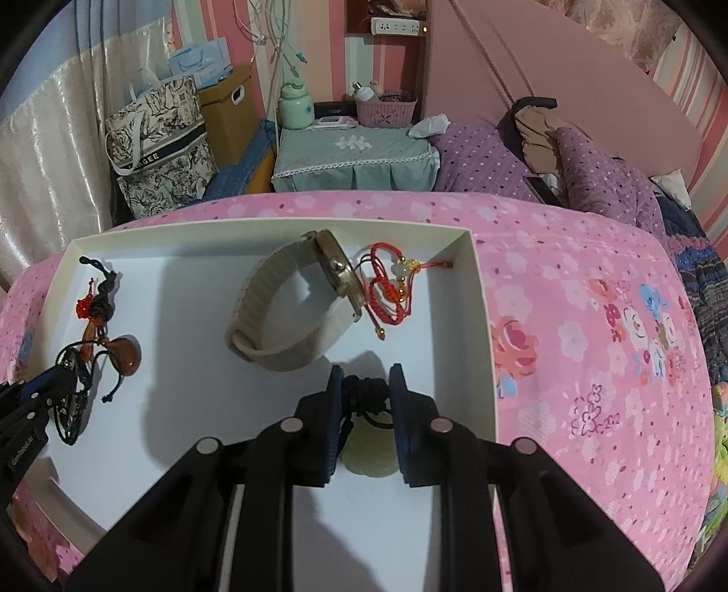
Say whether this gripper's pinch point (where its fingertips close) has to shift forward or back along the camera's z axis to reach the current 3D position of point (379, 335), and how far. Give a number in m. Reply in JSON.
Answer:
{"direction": "forward", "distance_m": 0.021}

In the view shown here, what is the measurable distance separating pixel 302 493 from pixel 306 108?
3.146 feet

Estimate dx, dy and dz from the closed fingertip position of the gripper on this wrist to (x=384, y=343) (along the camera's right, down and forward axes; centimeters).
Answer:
(1.0, -1.3, 1.9)

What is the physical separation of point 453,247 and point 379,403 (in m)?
0.098

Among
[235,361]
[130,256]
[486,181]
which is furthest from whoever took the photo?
[486,181]

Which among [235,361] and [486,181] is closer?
[235,361]

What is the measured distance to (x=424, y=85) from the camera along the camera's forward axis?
642 mm

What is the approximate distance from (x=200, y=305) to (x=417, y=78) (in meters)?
0.927

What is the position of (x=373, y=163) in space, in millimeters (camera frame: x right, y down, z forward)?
(25, -360, 684)

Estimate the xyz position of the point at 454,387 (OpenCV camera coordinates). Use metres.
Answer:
(0.047, 0.046, 0.135)

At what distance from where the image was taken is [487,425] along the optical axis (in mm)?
103

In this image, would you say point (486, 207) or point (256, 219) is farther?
point (486, 207)

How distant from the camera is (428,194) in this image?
0.642 feet

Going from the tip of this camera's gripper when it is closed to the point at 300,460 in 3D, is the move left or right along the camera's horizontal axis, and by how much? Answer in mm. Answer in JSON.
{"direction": "left", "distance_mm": 18}

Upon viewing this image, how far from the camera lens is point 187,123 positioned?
44.5 centimetres

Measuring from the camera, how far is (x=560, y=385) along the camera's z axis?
0.130 m

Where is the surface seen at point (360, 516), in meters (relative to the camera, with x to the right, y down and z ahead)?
(-0.002, 0.107, 0.107)

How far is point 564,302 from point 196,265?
0.251 meters

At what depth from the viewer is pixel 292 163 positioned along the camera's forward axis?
0.687 meters

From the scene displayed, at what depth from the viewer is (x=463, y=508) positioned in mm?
44

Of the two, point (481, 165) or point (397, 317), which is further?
point (481, 165)

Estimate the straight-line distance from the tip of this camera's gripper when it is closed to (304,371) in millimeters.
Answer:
35

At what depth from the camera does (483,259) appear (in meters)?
0.169

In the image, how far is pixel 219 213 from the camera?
18.3 cm

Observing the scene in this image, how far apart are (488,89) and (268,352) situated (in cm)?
94.8

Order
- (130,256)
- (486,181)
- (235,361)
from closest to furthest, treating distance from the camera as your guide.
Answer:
(235,361) → (130,256) → (486,181)

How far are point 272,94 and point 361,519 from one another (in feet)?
3.525
